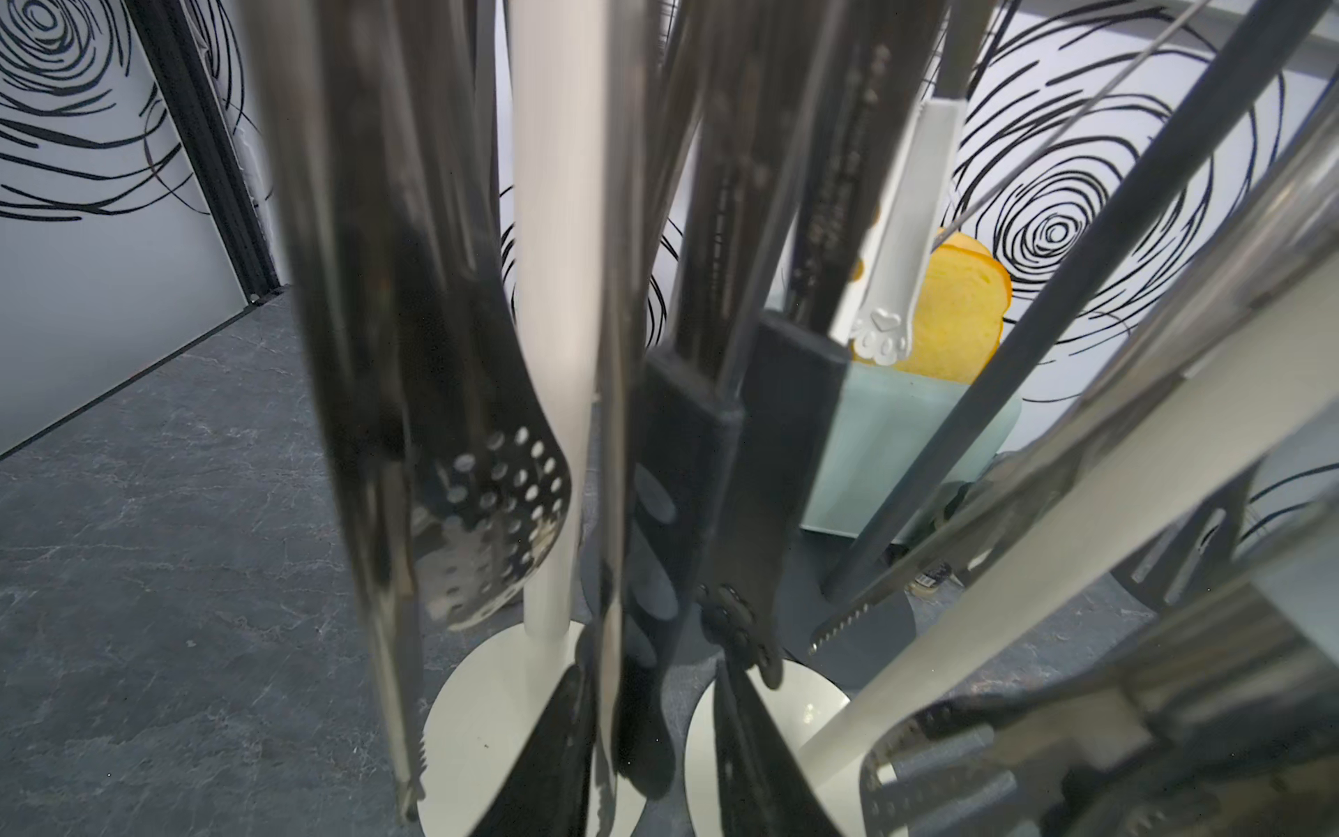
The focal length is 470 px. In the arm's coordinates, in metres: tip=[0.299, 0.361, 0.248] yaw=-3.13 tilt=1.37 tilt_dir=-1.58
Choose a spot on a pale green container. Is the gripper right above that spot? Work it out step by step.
Pale green container: at (895, 408)
Where the gripper would land: below the image
Error right in the image ~ 0.189 m
Error up in the image ~ 0.237 m
Image right, in the arm's axes = (cos(yaw), sin(yaw)) = (cos(-3.13), sin(-3.13)) = (-1.000, -0.012)
Image up, in the arm's axes = (-sin(yaw), cos(yaw)) = (0.012, -1.000)
Move = error right * image right + error up * image up = 0.189 * (-1.000, -0.012) + 0.237 * (0.012, -1.000) = (-0.186, -0.239) m
Goal = tip + move = (0.299, 0.361) + (-0.186, -0.239) = (0.113, 0.122) m
Distance to move = sqrt((-0.186)**2 + (-0.239)**2) = 0.303 m
Lined up (within 0.02 m)? 0.303 >= 0.02, so no
